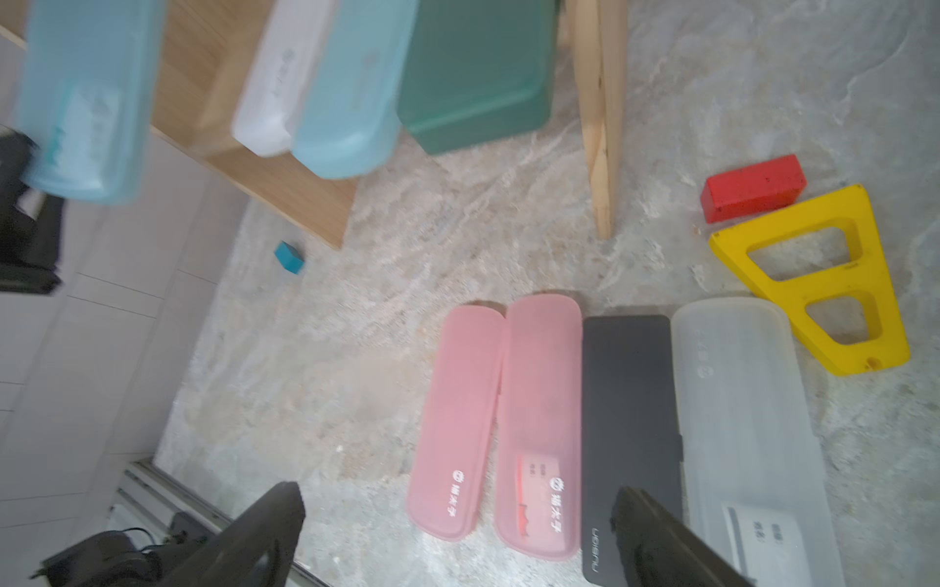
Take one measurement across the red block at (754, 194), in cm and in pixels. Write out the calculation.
Real size ≈ 3.8 cm
Edge pixels: (747, 166), (759, 213)
Apparent size = √((759 − 747)² + (213 − 166)²) = 49 px
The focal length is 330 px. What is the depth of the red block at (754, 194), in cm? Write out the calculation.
Distance from the camera = focal length × real size / apparent size = 330 × 3.8 / 49 = 25.6 cm
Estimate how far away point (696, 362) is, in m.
0.272
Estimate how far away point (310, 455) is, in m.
0.436
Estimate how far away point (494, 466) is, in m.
0.329
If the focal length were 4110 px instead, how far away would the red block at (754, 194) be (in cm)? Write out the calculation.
Distance from the camera = focal length × real size / apparent size = 4110 × 3.8 / 49 = 318.7 cm
